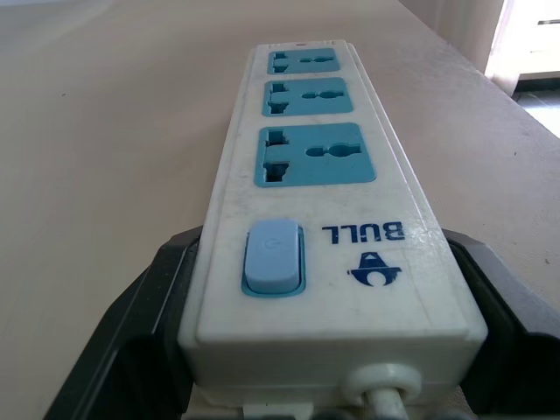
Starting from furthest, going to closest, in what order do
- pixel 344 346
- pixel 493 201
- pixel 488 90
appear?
pixel 488 90, pixel 493 201, pixel 344 346

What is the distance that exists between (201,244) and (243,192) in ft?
0.064

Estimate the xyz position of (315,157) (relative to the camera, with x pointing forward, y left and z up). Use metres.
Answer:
(0.102, -0.010, 0.016)

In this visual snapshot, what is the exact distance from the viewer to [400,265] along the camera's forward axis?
0.069 metres

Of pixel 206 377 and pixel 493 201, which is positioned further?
pixel 493 201

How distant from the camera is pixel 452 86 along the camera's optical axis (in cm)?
20.7

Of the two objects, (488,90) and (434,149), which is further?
(488,90)

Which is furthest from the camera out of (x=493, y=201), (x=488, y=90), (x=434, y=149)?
(x=488, y=90)

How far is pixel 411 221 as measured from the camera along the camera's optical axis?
7.8cm

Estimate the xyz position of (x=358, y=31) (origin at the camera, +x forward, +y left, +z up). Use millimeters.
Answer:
(297, -67, 155)

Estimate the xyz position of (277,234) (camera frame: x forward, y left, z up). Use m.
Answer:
(0.073, 0.001, -0.005)

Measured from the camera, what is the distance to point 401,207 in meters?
0.082

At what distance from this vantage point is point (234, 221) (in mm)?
81

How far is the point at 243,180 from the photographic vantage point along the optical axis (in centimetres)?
9.5

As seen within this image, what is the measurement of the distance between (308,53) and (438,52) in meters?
0.127

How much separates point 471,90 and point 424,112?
0.040 m

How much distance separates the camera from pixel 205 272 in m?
0.071

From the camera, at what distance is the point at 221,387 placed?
0.226ft

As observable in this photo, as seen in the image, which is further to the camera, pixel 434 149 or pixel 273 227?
pixel 434 149

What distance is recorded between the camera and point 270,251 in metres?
0.070

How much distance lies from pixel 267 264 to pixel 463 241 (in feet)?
0.151

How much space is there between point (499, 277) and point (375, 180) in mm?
36
